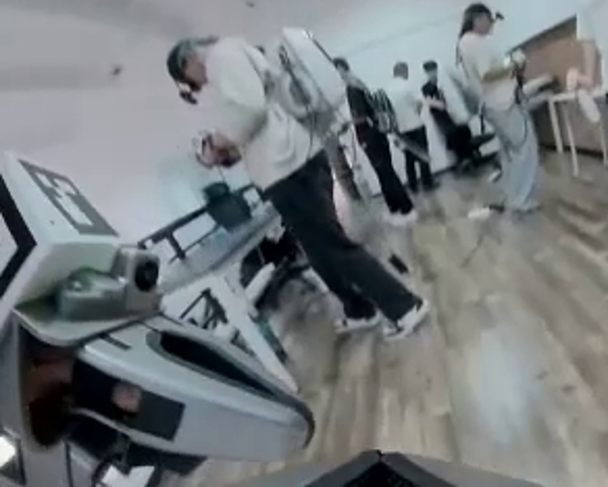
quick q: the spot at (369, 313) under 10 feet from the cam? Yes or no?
Yes
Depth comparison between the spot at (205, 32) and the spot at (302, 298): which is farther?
spot at (205, 32)
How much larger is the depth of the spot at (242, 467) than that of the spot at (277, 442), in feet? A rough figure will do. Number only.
3
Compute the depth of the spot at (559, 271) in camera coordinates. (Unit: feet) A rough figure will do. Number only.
4
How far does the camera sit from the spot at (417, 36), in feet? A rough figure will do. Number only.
12
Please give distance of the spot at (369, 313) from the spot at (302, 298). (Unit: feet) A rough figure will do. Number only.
3
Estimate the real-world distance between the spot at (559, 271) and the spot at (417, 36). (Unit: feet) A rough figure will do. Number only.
13
